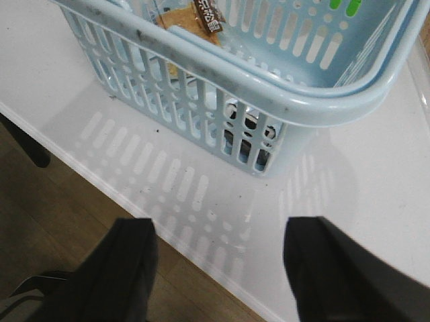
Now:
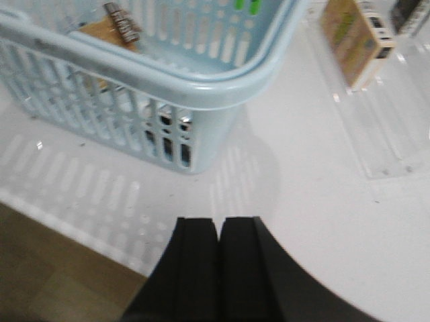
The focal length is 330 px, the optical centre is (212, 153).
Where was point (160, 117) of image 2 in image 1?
[245, 120]
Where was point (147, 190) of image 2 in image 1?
[215, 186]
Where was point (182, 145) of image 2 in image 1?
[261, 150]
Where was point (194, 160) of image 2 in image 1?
[269, 166]
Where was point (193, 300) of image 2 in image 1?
on the gripper
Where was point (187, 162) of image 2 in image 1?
[262, 166]
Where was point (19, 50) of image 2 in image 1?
[113, 36]
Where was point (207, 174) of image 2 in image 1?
[278, 178]
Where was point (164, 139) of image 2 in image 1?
[242, 140]
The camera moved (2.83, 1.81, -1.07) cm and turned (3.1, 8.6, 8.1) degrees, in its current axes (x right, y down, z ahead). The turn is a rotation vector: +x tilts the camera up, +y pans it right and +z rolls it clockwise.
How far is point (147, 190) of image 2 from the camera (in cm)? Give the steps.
Same point in image 1: (215, 186)
Lens distortion: small
Without the rotation = (215, 186) rotated by (-3.1, -8.6, -8.1) degrees = (171, 207)
Parallax in x = 171 - 147 = 24 px
Pixels from centre = 171 - 212 = -41 px
Depth = (focal length · move right - pixels from centre · move ahead) / parallax = (330 · 2.83 - (-41) · (-1.07)) / 24 = (933.9 - 43.87) / 24 = 890.03 / 24 = 37.1 cm
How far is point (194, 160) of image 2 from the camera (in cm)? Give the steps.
Same point in image 1: (269, 166)
Lens distortion: small
Without the rotation = (269, 166) rotated by (-3.1, -8.6, -8.1) degrees = (222, 179)
Parallax in x = 222 - 194 = 28 px
Pixels from centre = 222 - 212 = 10 px
Depth = (focal length · move right - pixels from centre · move ahead) / parallax = (330 · 2.83 - 10 · (-1.07)) / 28 = (933.9 - (-10.7)) / 28 = 944.6 / 28 = 33.7 cm
